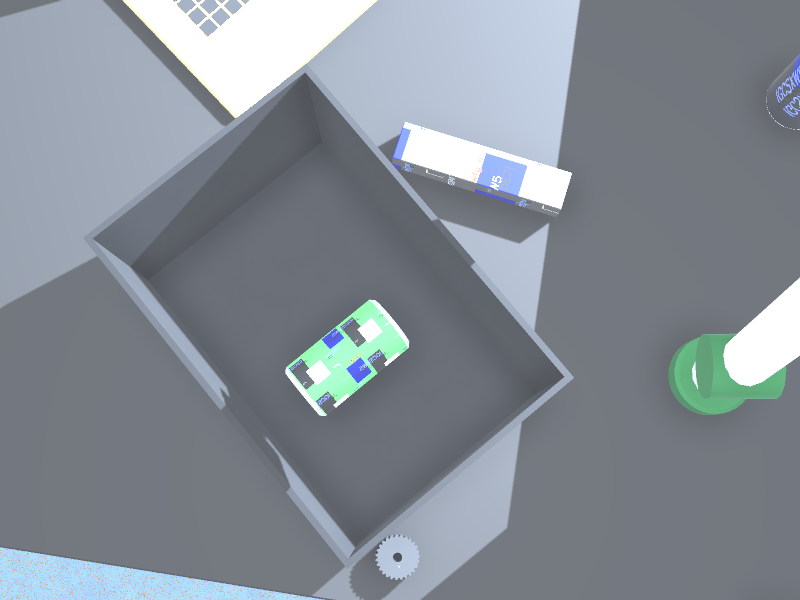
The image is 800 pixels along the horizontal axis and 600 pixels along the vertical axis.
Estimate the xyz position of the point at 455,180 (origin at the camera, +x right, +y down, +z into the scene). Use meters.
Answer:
(0.061, -0.131, 1.199)

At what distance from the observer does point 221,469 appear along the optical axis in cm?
117.5

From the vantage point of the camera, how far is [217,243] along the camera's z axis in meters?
1.210

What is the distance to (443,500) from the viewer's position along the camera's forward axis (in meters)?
1.169

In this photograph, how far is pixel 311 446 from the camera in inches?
46.27

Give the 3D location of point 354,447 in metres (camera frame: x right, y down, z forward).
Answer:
(-0.049, 0.159, 1.175)

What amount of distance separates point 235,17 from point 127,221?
1.126 ft

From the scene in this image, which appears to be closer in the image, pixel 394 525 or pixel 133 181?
pixel 394 525

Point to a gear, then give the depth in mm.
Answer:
(397,565), 1137 mm

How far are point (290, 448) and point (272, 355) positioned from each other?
103 mm

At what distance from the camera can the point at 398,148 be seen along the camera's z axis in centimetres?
119.2

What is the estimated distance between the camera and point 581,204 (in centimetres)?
121.9

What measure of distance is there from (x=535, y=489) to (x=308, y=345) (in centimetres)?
29.0

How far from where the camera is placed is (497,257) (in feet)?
3.970

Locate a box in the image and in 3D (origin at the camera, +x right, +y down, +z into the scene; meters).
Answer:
(481, 169), at (0.089, -0.142, 1.188)

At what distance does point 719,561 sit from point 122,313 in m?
0.698

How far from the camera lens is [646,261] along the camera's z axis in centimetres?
120.9

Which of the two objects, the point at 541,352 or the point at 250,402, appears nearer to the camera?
the point at 541,352
